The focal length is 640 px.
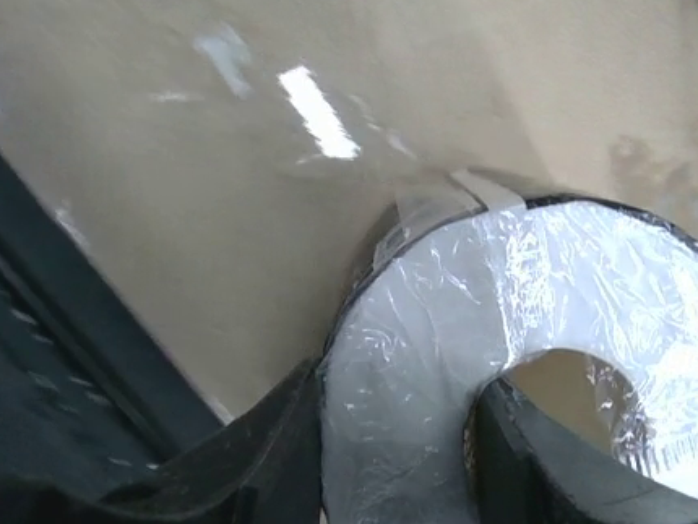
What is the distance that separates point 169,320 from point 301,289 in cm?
4.4

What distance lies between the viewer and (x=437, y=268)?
12.4 cm

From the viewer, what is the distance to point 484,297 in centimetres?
12.4

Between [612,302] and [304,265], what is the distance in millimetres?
119

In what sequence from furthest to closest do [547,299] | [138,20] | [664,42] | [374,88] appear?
[664,42] → [374,88] → [138,20] → [547,299]

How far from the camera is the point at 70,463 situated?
0.687 feet

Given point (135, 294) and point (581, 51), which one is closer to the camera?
point (135, 294)

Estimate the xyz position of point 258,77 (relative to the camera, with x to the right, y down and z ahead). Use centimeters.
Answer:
(-2.8, -5.8, 20.5)

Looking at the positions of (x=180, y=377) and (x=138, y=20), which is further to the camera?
(x=180, y=377)

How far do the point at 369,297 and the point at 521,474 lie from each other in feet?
0.174

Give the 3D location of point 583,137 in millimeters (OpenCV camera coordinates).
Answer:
(90, -48, 241)

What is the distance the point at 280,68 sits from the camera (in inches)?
8.14

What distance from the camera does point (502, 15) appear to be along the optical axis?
22.3 cm

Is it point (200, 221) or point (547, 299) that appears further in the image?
point (200, 221)

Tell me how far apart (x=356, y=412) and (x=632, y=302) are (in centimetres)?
6.0

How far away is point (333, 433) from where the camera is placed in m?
0.124

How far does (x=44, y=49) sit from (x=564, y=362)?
164mm

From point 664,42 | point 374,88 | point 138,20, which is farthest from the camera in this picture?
point 664,42

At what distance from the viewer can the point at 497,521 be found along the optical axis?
0.323ft

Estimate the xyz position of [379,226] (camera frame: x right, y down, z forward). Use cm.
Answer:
(1.1, -1.2, 22.6)

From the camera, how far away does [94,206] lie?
0.200 metres

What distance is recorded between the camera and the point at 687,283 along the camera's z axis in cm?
12.4

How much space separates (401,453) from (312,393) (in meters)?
0.023
